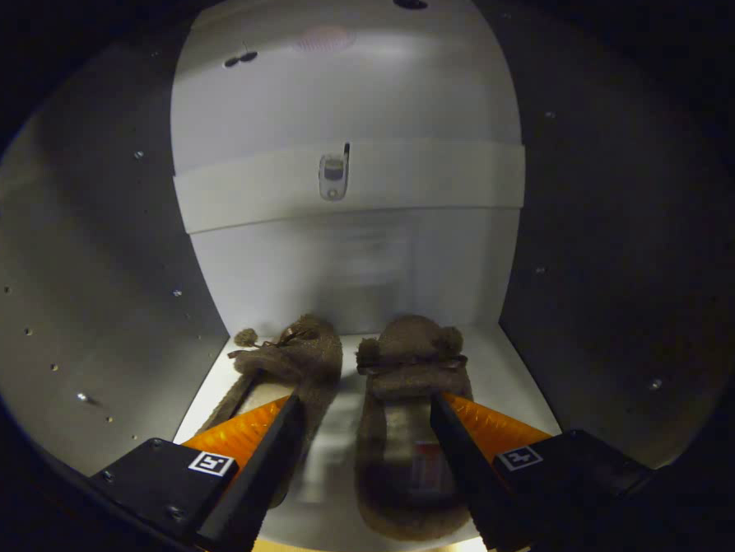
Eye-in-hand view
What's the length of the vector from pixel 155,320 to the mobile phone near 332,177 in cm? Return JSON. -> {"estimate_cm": 21.1}
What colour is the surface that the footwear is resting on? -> White or pale grey
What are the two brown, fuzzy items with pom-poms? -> They are a pair of slippers.
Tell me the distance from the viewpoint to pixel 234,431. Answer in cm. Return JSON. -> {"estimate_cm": 8.9}
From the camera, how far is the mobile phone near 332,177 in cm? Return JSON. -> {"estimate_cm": 21.2}
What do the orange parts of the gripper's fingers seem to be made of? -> They seem to be made of a flexible plastic or rubber.
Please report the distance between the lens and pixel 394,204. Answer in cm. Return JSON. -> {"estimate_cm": 22.4}
